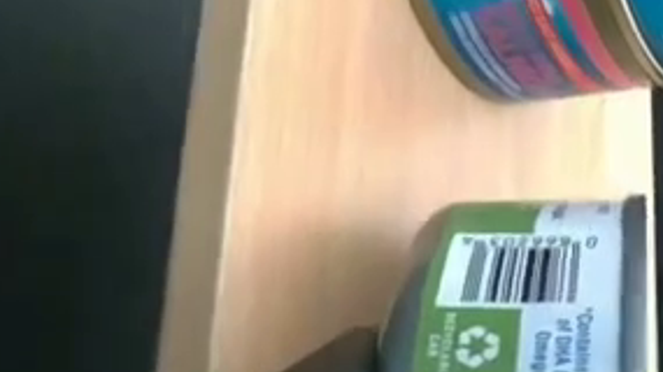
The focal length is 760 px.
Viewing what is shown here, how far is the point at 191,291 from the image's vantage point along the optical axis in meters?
0.114

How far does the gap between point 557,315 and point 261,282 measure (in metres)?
0.049

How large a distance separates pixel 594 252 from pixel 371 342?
0.105 ft

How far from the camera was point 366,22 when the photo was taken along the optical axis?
0.478 feet

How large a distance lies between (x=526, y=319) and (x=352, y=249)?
5.2cm

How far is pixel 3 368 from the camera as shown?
241 mm

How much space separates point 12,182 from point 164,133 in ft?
0.190

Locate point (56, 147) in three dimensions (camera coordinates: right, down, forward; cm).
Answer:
(-8.4, -1.1, 26.3)

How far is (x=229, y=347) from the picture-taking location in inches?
4.39

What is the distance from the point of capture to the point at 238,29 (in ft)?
0.409

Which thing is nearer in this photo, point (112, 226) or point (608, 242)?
point (608, 242)

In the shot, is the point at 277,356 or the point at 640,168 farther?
the point at 640,168

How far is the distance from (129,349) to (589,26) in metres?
0.194

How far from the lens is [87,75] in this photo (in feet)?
0.900

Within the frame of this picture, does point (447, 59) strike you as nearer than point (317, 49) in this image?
No

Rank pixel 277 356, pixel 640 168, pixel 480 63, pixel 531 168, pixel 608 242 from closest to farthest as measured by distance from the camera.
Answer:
pixel 608 242, pixel 277 356, pixel 480 63, pixel 531 168, pixel 640 168

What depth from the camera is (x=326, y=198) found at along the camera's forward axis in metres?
0.130

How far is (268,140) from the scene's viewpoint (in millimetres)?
123

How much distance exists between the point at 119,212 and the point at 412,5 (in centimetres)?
15.4

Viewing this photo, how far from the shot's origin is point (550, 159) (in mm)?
198

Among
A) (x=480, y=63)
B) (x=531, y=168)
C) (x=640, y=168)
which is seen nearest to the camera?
(x=480, y=63)

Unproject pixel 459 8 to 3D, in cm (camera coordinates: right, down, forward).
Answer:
(2.6, -3.6, 15.5)

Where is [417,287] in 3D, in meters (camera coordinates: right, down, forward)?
(0.011, 0.013, 0.095)
